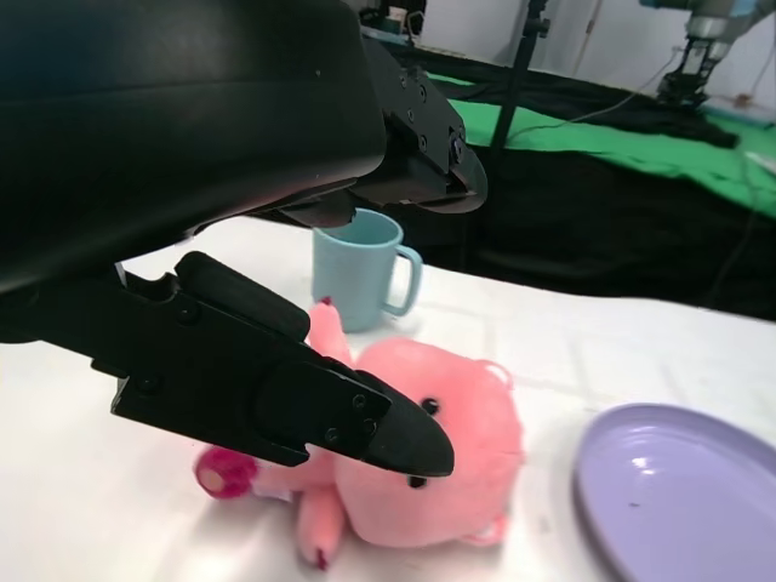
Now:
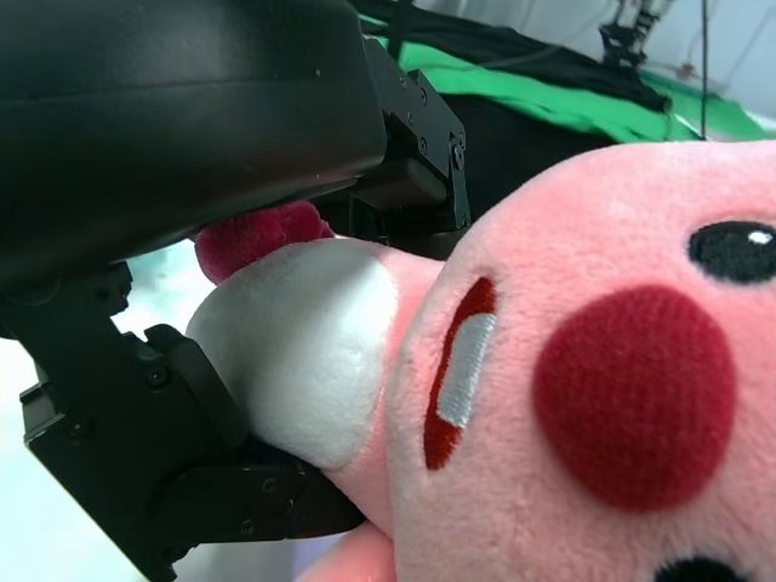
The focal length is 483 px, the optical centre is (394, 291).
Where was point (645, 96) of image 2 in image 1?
[714, 135]
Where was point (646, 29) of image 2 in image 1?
[708, 72]
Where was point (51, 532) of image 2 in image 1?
hidden
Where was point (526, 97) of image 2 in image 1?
[617, 150]
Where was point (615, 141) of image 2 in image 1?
[700, 184]
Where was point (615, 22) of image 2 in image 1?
[679, 70]
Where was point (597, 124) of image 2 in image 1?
[683, 170]
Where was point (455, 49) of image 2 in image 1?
[543, 107]
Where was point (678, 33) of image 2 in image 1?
[731, 65]
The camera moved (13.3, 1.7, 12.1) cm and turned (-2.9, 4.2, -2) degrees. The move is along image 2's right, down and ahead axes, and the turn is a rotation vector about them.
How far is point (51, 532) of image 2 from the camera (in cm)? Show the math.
Match in image 1: hidden, so can't triangulate
Estimated depth ~ 20.5 cm
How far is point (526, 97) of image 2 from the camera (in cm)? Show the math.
Match in image 1: (617, 150)
Lens distortion: small
With the camera's turn undone = (617, 150) rotated by (2.9, -4.2, 2) degrees = (584, 135)
Disparity in x = 584 - 526 = 58 px
Pixels from centre = 584 - 394 = 190 px
Depth = (focal length * move right - pixels from centre * move ahead) / disparity = (483 * 13.3 - 190 * 12.1) / 58 = (6423.9 - 2299) / 58 = 4124.9 / 58 = 71.1 cm
